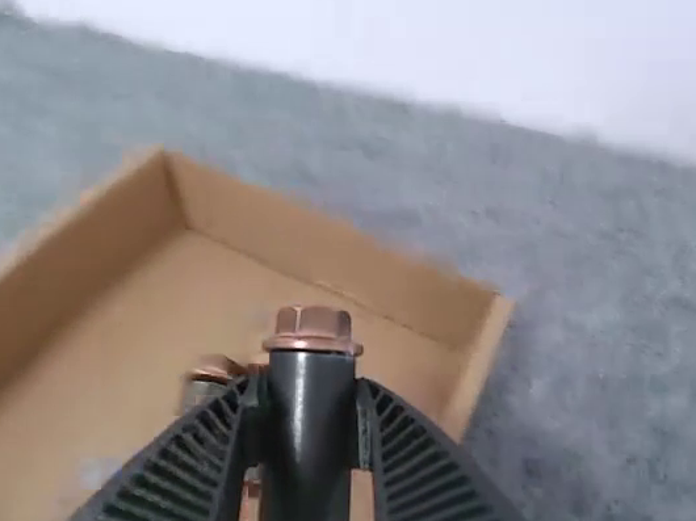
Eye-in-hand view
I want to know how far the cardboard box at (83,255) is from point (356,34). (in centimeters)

18.8

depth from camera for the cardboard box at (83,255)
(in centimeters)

20.7

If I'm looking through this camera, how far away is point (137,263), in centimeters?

23.2

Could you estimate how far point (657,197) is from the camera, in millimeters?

280

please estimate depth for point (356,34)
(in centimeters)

31.6

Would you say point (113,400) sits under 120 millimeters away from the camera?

no

